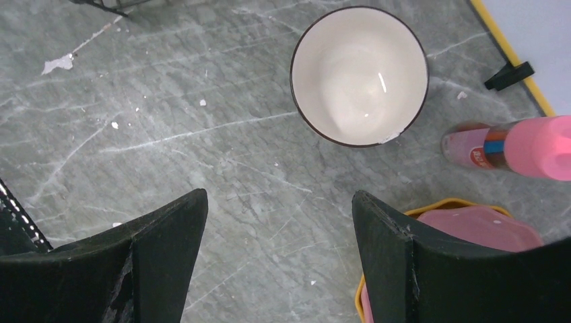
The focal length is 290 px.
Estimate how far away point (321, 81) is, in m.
0.293
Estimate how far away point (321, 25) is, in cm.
23.8
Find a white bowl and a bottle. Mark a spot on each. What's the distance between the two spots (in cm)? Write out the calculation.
White bowl: pixel (359, 70), depth ≈ 28.9 cm
Bottle: pixel (524, 146), depth ≈ 19.3 cm
Gap in the image plane ≈ 11.8 cm
Depth gap = 28.9 - 19.3 = 9.6 cm
Distance = sqrt(gap in the image plane^2 + depth gap^2) = sqrt(11.8^2 + 9.6^2) = 15.2 cm
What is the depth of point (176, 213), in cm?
11.1
